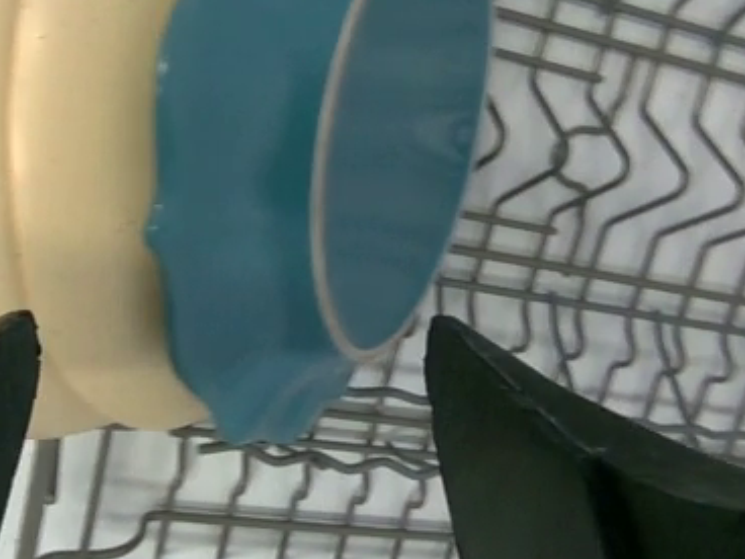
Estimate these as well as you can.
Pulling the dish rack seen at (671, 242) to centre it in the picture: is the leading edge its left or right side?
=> left
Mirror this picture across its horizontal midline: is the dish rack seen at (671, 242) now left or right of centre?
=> right
